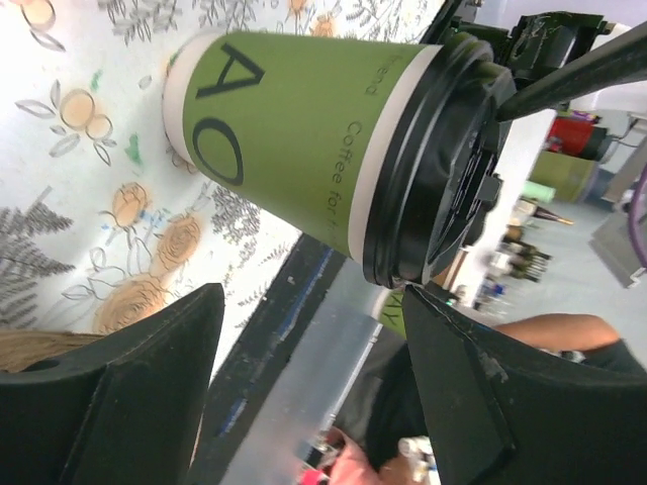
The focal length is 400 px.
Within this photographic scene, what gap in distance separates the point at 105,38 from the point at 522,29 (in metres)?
0.41

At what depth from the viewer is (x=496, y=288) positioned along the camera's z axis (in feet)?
7.87

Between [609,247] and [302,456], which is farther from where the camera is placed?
[609,247]

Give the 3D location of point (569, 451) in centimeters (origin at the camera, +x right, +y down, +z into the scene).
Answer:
(3.7, 3.0, 5.7)

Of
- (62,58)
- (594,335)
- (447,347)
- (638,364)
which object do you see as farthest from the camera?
(594,335)

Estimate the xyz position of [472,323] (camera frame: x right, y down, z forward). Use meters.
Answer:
(0.041, 0.020, 0.103)

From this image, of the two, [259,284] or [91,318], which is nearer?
[91,318]

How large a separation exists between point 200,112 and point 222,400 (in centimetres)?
24.8

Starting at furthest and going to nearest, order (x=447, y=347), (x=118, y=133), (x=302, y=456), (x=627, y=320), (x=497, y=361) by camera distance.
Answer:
(x=627, y=320)
(x=302, y=456)
(x=118, y=133)
(x=447, y=347)
(x=497, y=361)

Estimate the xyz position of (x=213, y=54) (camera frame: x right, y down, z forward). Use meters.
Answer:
(-0.039, -0.073, 0.151)

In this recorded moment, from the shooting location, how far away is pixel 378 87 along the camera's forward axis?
114 mm

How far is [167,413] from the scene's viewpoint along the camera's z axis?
9.8 centimetres

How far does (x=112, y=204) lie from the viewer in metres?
0.16

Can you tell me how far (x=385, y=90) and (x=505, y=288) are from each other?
2679mm

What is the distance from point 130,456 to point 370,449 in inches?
40.21

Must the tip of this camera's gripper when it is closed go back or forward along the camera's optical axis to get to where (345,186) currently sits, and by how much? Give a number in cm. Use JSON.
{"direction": "back", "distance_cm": 3.2}

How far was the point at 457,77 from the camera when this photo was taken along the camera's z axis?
11.0 centimetres

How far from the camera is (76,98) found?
0.13m

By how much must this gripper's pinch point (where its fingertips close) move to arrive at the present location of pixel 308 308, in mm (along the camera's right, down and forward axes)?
(-5, 46, 258)

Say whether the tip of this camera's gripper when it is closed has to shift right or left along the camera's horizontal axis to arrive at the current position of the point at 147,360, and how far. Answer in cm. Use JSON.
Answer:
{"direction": "left", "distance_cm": 3.5}

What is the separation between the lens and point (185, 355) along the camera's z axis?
11.1 centimetres

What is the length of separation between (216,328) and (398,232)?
7.8 cm

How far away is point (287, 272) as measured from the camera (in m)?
0.33

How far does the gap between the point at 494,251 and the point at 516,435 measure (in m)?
2.60

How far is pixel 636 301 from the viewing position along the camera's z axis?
91.55 inches

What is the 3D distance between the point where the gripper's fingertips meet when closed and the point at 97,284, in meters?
0.09

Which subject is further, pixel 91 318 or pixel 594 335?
pixel 594 335
